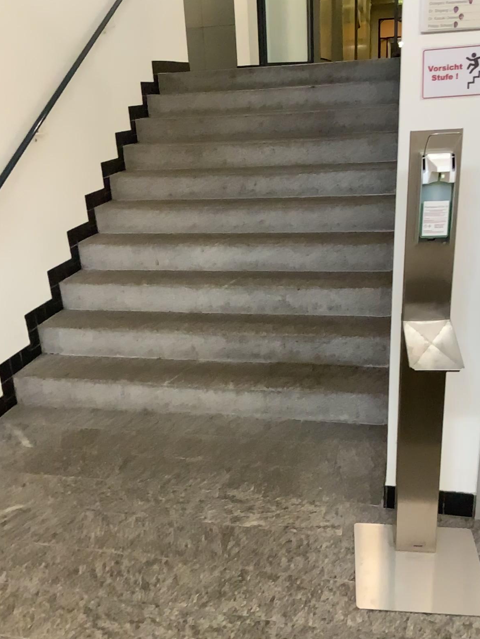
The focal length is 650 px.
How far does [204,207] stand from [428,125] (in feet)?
8.07

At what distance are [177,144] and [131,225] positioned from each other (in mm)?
1020

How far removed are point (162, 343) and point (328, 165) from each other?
1.73m

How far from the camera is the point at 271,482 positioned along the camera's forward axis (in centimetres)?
256

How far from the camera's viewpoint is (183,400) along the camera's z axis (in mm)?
3153

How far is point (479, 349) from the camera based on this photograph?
2079 mm

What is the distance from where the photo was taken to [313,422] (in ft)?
9.72

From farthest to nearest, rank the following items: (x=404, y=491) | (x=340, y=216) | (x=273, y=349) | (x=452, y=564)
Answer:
1. (x=340, y=216)
2. (x=273, y=349)
3. (x=404, y=491)
4. (x=452, y=564)

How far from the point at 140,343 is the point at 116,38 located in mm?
2479

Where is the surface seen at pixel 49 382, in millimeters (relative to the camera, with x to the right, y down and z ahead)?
(-982, 328, 3329)

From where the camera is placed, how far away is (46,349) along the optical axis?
347 cm

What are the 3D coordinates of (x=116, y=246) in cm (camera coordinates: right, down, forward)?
(-76, -45, 401)

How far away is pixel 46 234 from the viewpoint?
366 cm

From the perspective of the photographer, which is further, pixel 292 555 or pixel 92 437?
pixel 92 437

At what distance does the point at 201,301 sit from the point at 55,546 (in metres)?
1.65

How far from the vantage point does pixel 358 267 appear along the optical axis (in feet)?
11.6

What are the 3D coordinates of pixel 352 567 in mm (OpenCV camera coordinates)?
(366, 807, 2076)

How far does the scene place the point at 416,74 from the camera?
186 cm

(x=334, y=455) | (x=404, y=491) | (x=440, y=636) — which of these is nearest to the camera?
(x=440, y=636)

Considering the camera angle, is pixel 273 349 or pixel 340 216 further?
pixel 340 216

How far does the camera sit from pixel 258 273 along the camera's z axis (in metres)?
3.67

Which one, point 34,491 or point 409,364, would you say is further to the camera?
point 34,491

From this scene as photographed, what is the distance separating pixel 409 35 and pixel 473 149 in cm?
37
